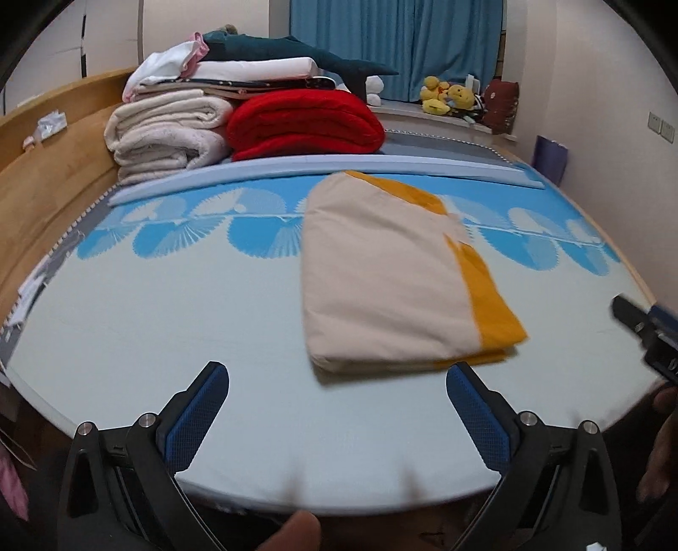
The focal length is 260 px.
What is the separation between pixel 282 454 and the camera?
0.227m

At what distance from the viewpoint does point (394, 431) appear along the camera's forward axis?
0.244m

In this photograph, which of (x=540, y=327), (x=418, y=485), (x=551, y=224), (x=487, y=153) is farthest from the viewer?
(x=487, y=153)

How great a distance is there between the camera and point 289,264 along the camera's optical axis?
1.447 ft

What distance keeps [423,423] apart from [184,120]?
1.083m

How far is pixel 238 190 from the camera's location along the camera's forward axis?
2.201ft

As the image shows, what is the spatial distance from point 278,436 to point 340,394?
84 mm

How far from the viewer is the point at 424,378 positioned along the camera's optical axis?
29.2 cm

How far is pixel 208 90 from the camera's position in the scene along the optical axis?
2.172 ft

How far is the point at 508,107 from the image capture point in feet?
3.121

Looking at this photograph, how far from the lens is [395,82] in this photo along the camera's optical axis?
1397 millimetres

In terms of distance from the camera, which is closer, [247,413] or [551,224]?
[247,413]

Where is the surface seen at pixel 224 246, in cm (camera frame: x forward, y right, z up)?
(48.9, -22.8, 8.2)

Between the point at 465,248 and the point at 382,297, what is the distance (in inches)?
7.71

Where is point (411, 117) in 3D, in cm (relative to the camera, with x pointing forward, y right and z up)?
(112.0, 38.6, 88.2)

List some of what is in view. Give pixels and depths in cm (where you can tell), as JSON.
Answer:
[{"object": "bed", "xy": [170, 322], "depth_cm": 34.9}, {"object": "folded cloth", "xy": [382, 279]}, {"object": "red blanket", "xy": [303, 123], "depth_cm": 73.8}]

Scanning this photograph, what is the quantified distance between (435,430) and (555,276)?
1.509ft

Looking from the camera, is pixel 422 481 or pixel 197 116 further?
pixel 197 116
